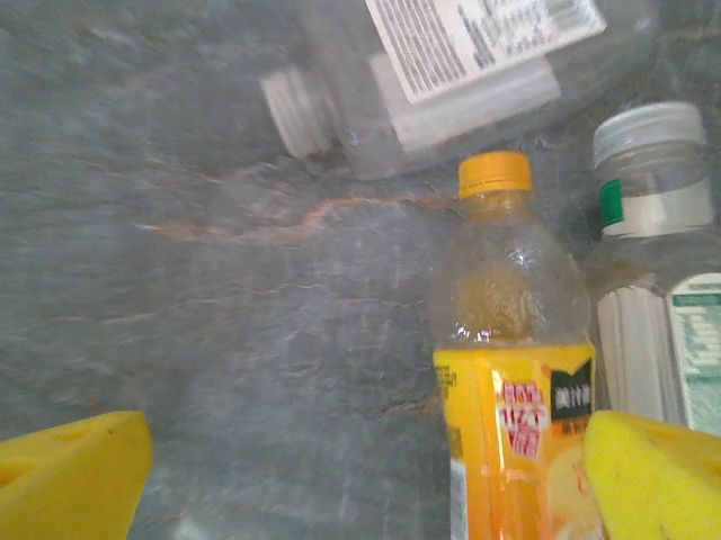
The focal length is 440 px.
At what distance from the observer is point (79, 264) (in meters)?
0.242

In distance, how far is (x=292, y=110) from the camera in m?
0.192

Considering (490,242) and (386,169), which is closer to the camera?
(490,242)

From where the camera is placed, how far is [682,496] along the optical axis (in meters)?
0.067

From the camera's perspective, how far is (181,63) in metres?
0.251

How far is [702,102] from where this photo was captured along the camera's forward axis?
0.219 meters

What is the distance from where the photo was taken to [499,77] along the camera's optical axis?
0.587ft

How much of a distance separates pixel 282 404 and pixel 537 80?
0.189 meters

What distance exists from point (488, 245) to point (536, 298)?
0.029 m

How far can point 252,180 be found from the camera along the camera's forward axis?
0.780ft

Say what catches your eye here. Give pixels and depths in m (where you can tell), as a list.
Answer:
- small clear bottle (652,204)
- orange-labelled bottle (509,371): 0.155 m
- clear flat bottle (452,66)

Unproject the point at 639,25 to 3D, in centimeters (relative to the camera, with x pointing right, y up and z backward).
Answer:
(10.9, 9.6, -17.4)

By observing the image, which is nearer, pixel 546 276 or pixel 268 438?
pixel 546 276

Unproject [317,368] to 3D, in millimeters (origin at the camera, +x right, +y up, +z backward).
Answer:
(-24, -52, -222)

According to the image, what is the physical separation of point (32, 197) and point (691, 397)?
33.0cm

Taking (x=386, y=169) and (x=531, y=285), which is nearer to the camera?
(x=531, y=285)

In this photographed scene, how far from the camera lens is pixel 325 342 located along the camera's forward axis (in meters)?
0.223

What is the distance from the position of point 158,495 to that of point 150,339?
0.260 feet
